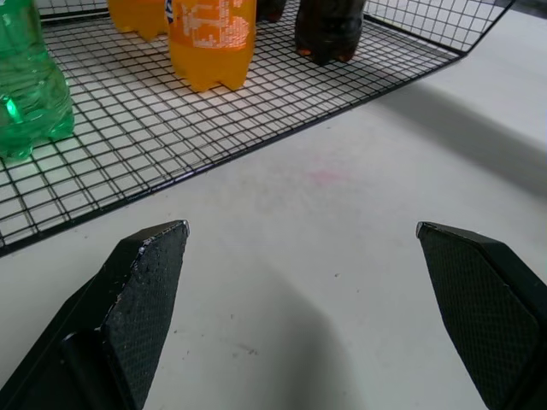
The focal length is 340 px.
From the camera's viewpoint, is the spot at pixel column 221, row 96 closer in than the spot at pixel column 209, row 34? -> nope
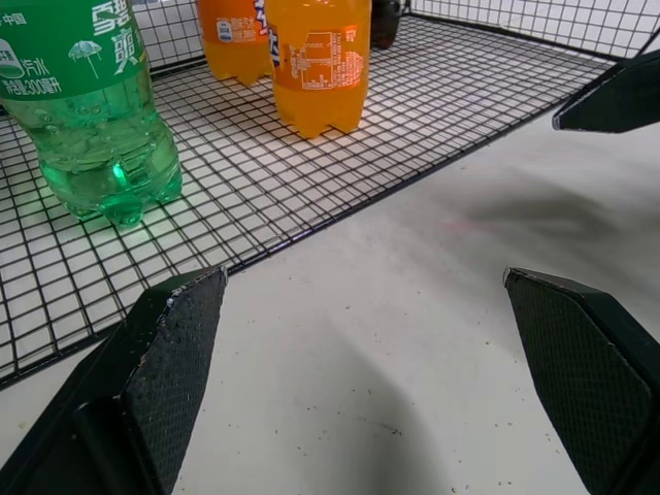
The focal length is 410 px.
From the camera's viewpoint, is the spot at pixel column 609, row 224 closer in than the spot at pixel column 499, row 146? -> yep
